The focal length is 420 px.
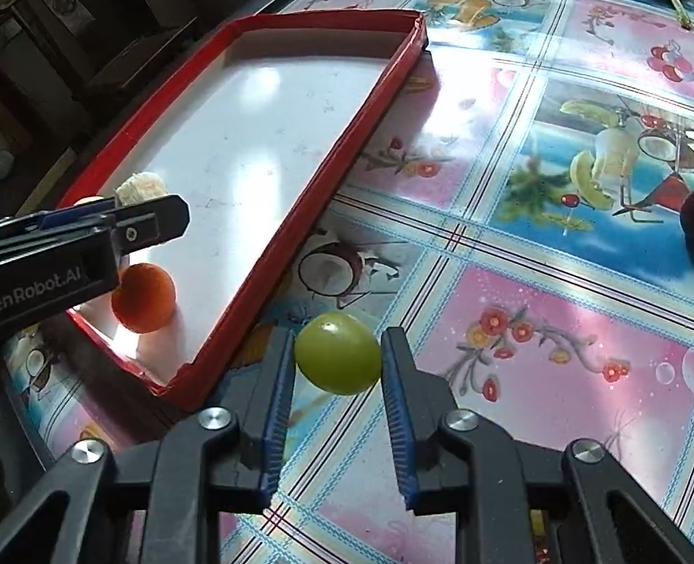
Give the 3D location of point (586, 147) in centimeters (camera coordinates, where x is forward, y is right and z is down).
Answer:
(19.9, 13.5, -7.1)

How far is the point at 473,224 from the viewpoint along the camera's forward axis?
19.8 cm

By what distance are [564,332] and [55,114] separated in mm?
2007

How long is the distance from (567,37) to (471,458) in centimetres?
31.5

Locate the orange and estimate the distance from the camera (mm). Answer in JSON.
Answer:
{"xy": [143, 298], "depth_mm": 193}

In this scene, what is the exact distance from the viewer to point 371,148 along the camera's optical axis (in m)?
0.24

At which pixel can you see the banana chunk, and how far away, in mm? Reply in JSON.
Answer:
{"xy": [139, 189], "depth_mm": 174}

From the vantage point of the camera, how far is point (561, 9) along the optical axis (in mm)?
268

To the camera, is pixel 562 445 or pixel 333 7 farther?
pixel 333 7

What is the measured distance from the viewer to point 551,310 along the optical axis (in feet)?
0.55

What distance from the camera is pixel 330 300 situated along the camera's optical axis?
19.9 cm

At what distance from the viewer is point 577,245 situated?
17.5 centimetres

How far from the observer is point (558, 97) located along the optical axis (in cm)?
22.1

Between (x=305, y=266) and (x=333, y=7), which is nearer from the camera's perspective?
(x=305, y=266)

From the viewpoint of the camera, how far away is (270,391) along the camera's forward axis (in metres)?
0.09

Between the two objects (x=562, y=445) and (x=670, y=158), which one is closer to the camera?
(x=562, y=445)

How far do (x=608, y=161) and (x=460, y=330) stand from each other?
126 mm

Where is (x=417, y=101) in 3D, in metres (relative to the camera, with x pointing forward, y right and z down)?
(0.253, 0.047, -0.116)

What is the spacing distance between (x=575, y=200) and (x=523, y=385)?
0.10m

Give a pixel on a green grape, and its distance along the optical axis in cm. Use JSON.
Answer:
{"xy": [339, 363], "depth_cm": 11.5}
